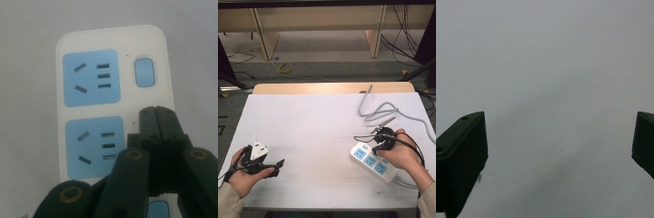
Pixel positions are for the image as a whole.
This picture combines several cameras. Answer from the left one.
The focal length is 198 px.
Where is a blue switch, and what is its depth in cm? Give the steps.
Location: (144, 71)
Edge pixels: (143, 58), (145, 86)
Size in pixels = √((145 - 143)² + (86 - 58)²) = 28 px
Physical size ≈ 1.8 cm
Depth = focal length × physical size / size in pixels = 198 × 1.8 / 28 = 12.7 cm
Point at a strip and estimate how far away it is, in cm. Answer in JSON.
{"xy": [108, 75], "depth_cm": 12.0}
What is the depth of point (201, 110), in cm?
14.5
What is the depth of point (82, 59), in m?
0.12
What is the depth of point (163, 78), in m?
0.12
